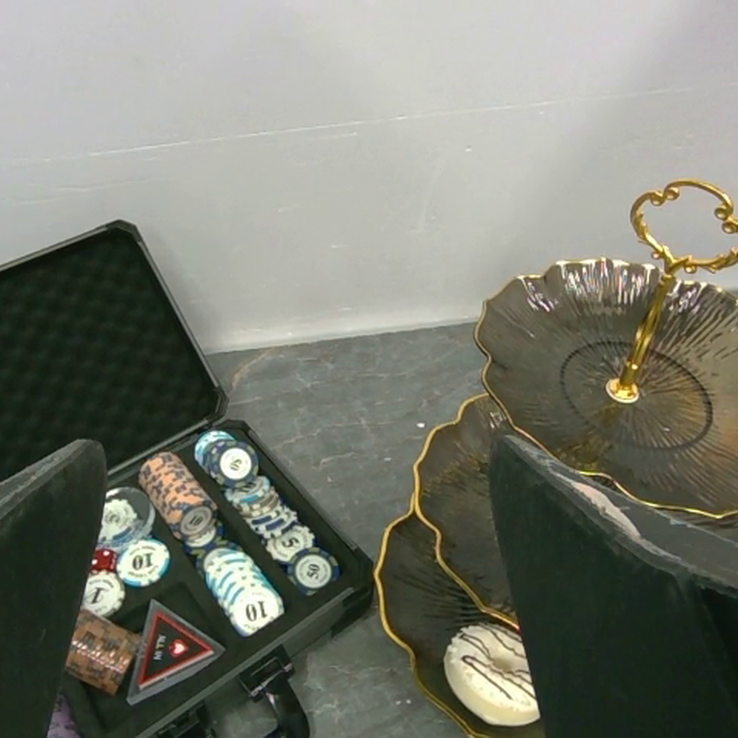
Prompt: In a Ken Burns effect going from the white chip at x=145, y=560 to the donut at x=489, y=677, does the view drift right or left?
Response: Right.

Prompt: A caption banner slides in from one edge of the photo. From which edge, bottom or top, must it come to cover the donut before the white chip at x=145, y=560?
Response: Bottom.

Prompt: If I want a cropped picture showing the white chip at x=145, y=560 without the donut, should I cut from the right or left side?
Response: Right.

